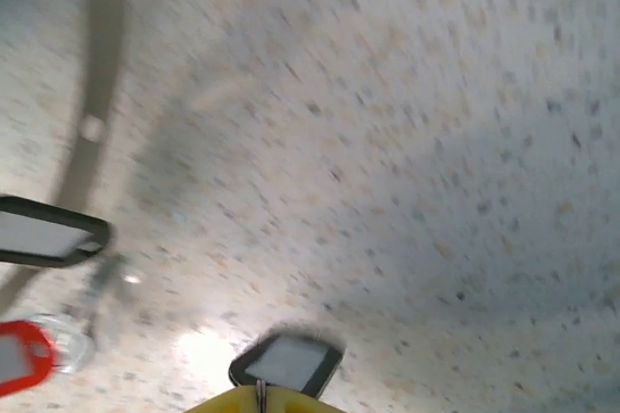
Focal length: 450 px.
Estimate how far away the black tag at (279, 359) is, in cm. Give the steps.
True size ~ 3.0 cm
Endpoints: (241, 353), (334, 368)
Size in the image = sqrt((334 - 241)**2 + (368 - 353)**2) = 94 px
Distance from the camera = focal length * true size / size in the image = 450 * 3.0 / 94 = 14.4 cm
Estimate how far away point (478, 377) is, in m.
0.132
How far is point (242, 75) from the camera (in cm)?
15.9
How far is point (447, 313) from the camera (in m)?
0.135
